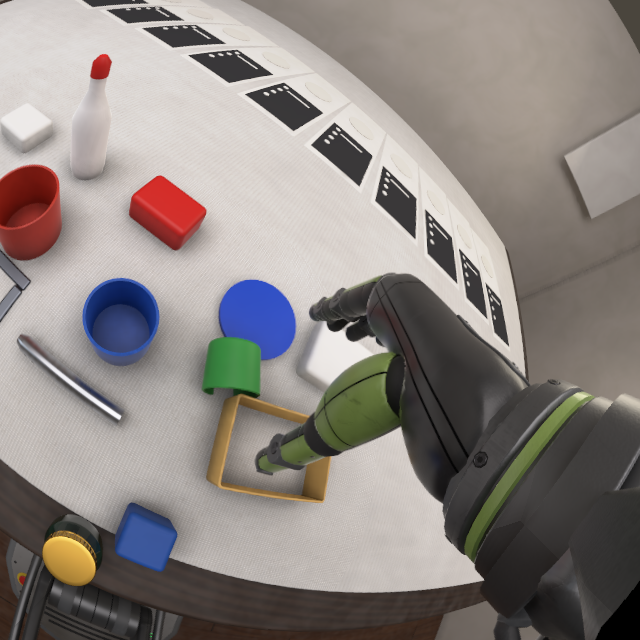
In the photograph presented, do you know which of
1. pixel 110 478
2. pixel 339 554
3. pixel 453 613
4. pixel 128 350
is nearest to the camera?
pixel 110 478

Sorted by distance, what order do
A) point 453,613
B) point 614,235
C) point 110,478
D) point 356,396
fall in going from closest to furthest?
point 356,396 → point 110,478 → point 453,613 → point 614,235

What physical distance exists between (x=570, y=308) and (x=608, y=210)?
3.094 ft

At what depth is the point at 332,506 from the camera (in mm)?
350

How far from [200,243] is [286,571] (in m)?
0.44

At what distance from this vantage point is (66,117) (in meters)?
0.27

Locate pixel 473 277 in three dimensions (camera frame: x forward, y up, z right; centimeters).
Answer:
(94.3, 14.9, 54.0)

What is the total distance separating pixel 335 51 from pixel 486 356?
229.6 centimetres

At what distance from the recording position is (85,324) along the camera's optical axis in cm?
20.4

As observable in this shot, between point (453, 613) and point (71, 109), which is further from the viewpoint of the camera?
point (453, 613)

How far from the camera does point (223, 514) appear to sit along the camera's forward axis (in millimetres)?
268

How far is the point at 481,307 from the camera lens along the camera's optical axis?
0.90 meters

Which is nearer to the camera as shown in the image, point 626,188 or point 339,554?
point 339,554

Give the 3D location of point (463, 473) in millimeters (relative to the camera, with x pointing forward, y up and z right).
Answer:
(61, -38, 36)

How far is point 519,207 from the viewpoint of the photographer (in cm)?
188.5

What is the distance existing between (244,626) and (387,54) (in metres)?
2.48

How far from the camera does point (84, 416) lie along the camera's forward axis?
0.719 ft

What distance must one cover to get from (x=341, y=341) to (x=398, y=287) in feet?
0.98

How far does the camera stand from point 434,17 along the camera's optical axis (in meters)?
1.05

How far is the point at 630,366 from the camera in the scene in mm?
1268

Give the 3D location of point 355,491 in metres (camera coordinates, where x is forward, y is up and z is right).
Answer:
(0.380, -0.249, 0.052)

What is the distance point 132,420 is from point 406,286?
28.7 centimetres

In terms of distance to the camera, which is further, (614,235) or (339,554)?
(614,235)
